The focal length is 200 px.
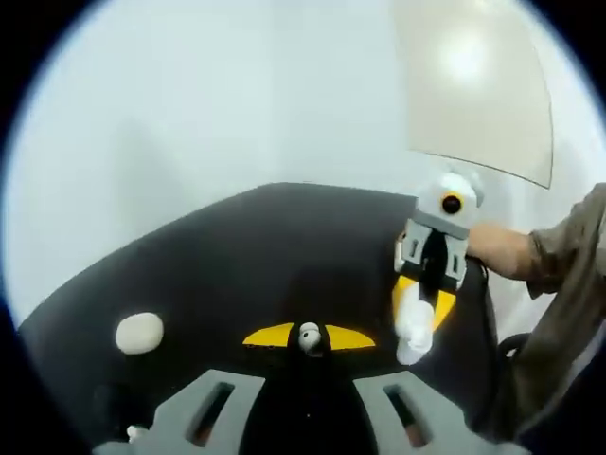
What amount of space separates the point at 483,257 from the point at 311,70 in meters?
0.759

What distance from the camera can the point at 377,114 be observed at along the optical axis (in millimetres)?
538

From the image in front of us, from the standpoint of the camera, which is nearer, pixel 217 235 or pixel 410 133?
pixel 217 235

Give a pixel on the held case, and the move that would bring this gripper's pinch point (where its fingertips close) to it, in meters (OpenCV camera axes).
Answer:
(413, 327), offset (0.080, 0.020, 0.002)

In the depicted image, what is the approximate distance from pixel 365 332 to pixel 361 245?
0.167 metres

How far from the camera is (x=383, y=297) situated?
206 mm

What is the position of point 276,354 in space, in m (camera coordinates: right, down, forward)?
(-0.015, 0.051, 0.073)

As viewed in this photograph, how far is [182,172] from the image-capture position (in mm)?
468

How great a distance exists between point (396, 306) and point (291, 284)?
12.3 cm

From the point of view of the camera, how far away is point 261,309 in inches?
7.76

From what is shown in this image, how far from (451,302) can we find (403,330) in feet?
0.245

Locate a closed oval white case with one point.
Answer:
(139,332)

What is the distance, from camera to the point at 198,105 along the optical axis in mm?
435

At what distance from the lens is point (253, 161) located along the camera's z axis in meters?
0.700

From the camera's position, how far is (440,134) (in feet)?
1.533

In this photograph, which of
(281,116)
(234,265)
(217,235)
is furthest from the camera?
(281,116)

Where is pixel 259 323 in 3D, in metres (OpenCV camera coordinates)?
(-0.051, 0.089, 0.180)

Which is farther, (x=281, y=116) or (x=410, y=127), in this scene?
(x=281, y=116)

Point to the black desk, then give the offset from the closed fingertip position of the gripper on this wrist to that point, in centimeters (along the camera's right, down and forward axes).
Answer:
[284, 247], offset (-4.0, -2.8, 19.3)

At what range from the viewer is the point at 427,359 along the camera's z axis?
4.97 inches
